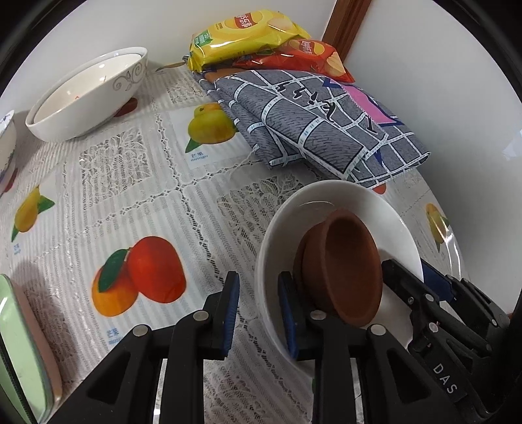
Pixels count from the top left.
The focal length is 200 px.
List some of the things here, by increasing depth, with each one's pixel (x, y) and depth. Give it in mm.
1. brown clay cup: [337, 263], 121 mm
2. gray checkered cloth: [285, 117], 141 mm

